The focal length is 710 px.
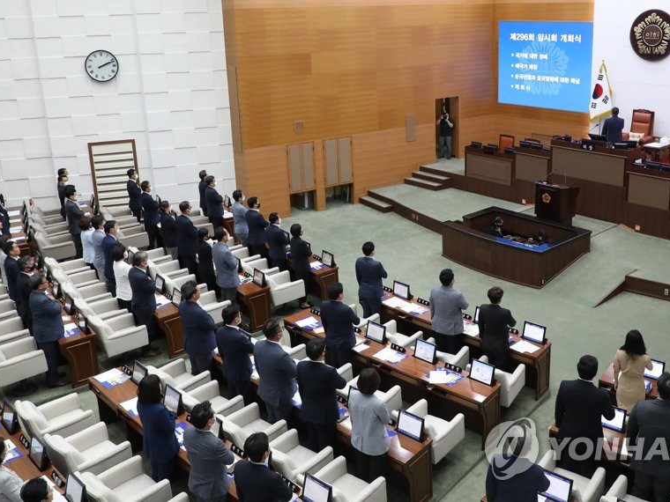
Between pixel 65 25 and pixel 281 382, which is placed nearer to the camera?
pixel 281 382

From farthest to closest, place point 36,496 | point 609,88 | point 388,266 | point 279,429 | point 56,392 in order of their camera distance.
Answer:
point 609,88 → point 388,266 → point 56,392 → point 279,429 → point 36,496

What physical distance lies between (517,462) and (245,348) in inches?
120

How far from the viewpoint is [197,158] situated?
14.7 metres

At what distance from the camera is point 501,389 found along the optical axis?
23.2ft

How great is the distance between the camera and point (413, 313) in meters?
8.53

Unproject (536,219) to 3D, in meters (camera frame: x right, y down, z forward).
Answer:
(3.49, -0.54, 12.19)

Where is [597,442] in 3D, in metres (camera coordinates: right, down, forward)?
(2.14, 1.56, 5.72)

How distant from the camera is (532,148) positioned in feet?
46.2

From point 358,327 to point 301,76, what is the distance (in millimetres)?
7935

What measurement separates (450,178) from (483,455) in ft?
32.2

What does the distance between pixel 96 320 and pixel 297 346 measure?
256cm

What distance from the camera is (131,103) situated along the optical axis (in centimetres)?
1409

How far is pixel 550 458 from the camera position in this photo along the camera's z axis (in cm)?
555

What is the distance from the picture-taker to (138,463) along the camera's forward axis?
5914mm

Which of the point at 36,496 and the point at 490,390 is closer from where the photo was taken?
the point at 36,496

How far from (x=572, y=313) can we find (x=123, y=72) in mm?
9439

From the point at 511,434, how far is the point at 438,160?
442 inches

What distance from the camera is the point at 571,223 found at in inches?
497

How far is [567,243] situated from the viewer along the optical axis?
36.6 feet

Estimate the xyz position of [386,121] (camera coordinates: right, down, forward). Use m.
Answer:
(1.16, -2.93, 16.00)

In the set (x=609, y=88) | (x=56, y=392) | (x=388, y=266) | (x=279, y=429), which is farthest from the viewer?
(x=609, y=88)

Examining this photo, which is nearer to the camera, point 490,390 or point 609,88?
point 490,390
